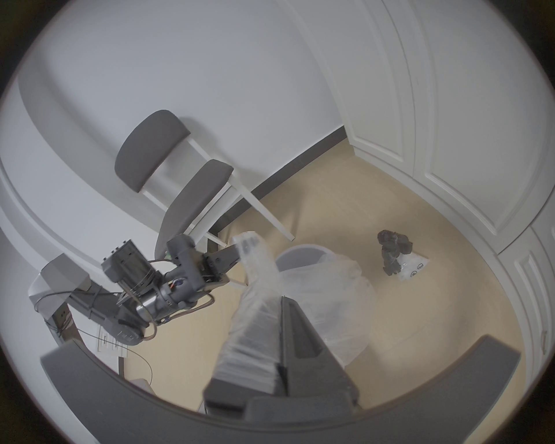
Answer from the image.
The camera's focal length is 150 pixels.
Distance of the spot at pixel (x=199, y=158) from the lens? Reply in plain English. In this image, the depth of the spot at pixel (x=199, y=158) is roughly 0.73 meters.
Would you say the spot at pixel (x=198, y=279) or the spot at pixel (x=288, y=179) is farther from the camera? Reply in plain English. Comparing the spot at pixel (x=288, y=179) and the spot at pixel (x=198, y=279), the more distant object is the spot at pixel (x=288, y=179).
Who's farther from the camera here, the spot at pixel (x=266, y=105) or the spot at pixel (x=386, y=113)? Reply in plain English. Comparing the spot at pixel (x=266, y=105) with the spot at pixel (x=386, y=113), the object at greater depth is the spot at pixel (x=266, y=105).
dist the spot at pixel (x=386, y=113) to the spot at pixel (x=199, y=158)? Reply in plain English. Measured in 3D, the distance from the spot at pixel (x=386, y=113) to the spot at pixel (x=199, y=158) is 0.88 meters.
